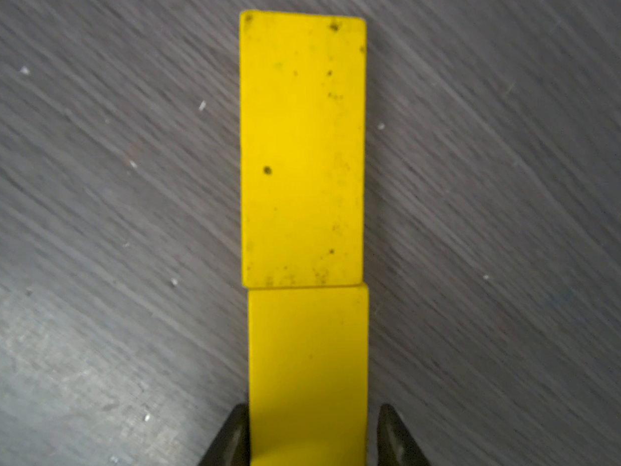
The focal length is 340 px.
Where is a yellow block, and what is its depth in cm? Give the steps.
Location: (302, 54)
Edge pixels: (241, 149), (363, 148)
Span in the image = sqrt((363 - 241)^2 + (149 - 148)^2) = 122 px
Physical span ≈ 2.9 cm
Distance = focal length * physical span / span in the image = 340 * 2.9 / 122 = 8.1 cm
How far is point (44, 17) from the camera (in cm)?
8.5
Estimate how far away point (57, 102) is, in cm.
8.7
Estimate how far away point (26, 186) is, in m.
0.09
